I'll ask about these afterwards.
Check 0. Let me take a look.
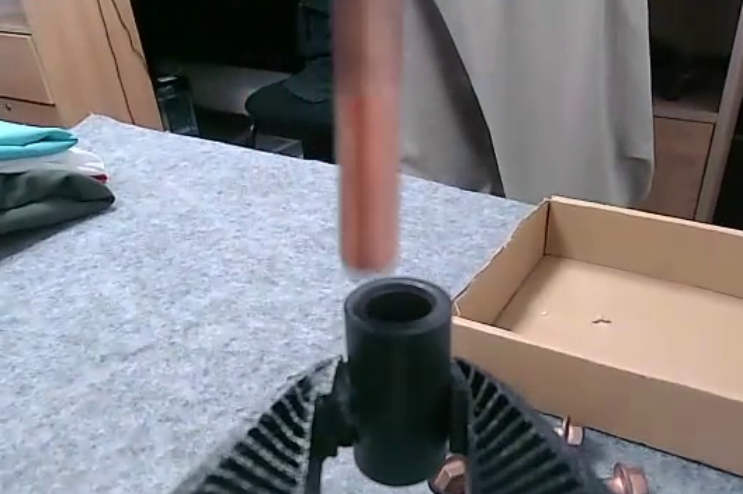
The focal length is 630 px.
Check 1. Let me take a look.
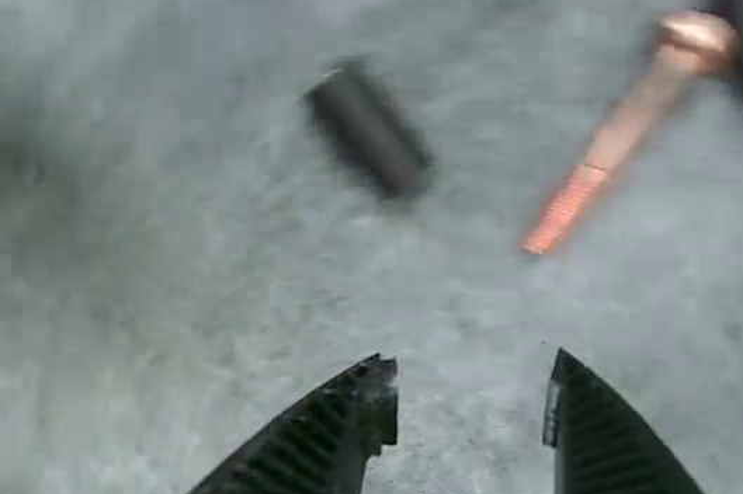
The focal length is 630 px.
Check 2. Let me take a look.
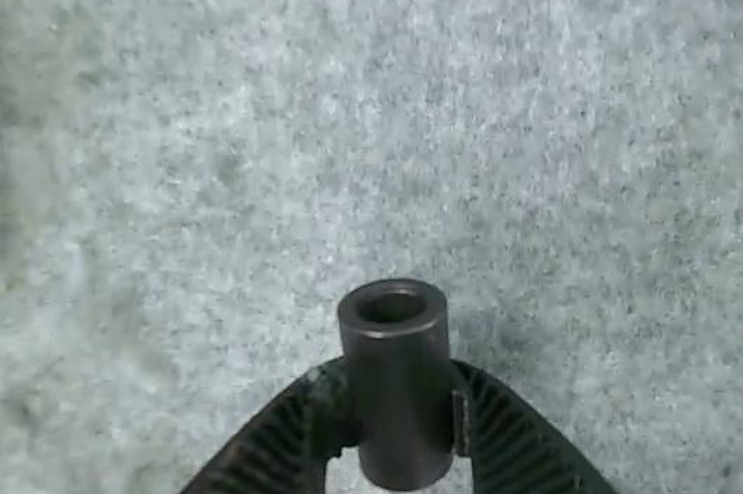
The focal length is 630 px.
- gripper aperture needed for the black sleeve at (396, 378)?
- approx. 19 mm
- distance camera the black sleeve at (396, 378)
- approx. 110 mm
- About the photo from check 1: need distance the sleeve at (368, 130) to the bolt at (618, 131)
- approx. 68 mm
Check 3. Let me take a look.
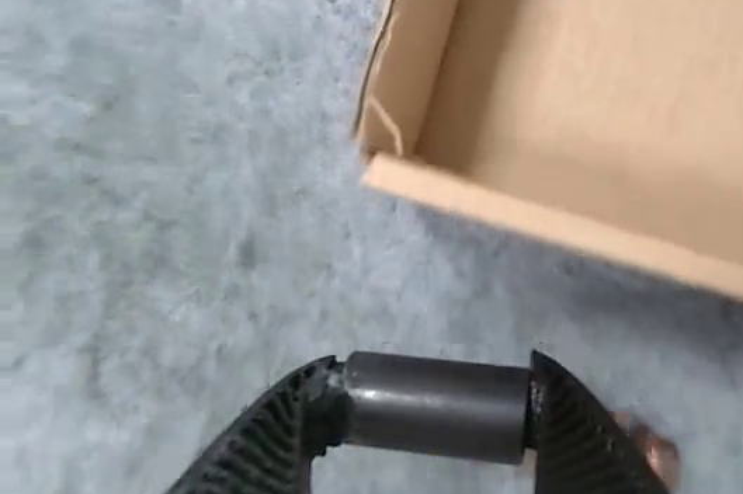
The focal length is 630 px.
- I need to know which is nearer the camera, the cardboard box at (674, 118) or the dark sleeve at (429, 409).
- the dark sleeve
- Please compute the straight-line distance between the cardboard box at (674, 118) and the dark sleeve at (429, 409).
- approx. 85 mm
